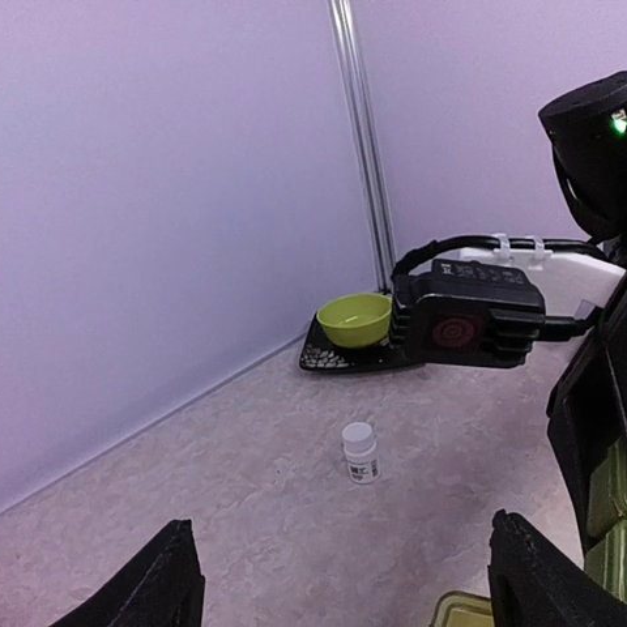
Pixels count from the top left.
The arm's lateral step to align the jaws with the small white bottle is 19 millimetres right.
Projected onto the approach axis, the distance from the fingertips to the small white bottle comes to 273 millimetres.
